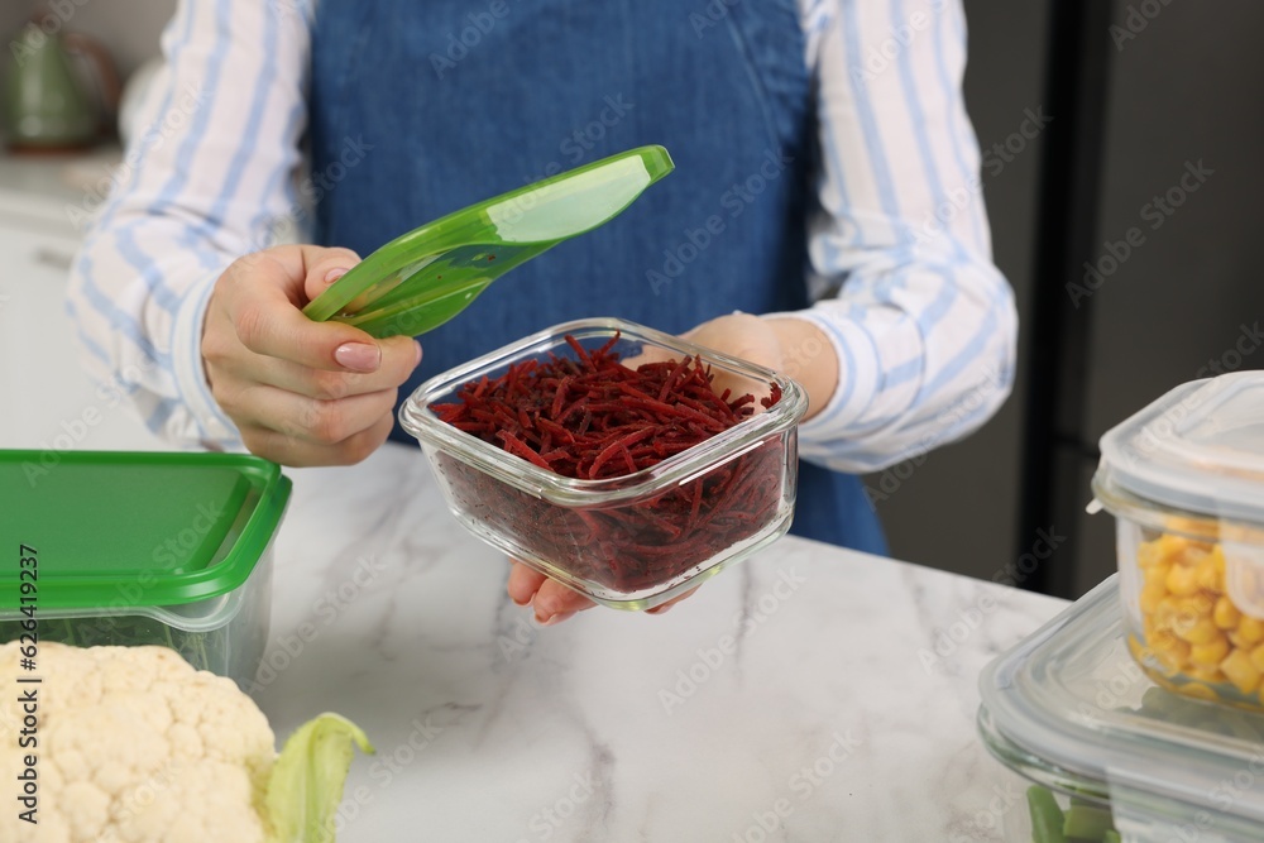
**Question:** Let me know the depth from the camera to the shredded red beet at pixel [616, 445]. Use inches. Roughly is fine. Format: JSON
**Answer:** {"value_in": 28}

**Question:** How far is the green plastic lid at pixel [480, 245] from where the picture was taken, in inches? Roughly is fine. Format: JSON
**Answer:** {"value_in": 28}

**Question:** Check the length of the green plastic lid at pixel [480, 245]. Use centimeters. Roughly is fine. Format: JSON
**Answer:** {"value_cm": 15}

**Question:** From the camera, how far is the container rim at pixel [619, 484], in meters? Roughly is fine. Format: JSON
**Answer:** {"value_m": 0.68}

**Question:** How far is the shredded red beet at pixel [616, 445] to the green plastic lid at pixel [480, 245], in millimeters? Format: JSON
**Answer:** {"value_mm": 92}

